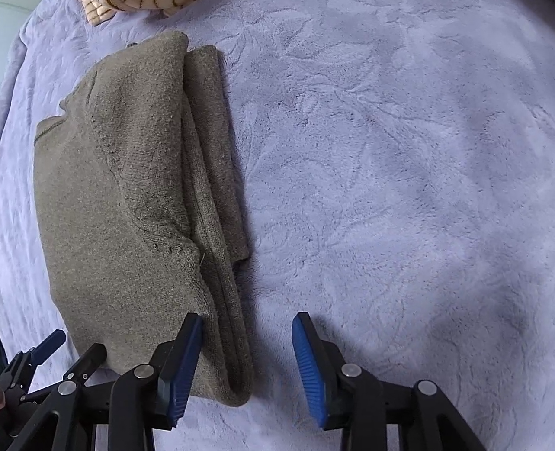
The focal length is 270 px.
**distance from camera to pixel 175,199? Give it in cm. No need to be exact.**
Roughly 13 centimeters.

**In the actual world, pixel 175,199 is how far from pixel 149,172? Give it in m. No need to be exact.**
Roughly 0.02 meters.

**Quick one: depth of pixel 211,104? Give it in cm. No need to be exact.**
Roughly 15 centimeters.

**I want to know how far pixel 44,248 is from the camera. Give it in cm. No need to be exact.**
Roughly 18 centimeters.

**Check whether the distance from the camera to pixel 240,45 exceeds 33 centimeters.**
No.

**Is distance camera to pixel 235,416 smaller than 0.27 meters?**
Yes.

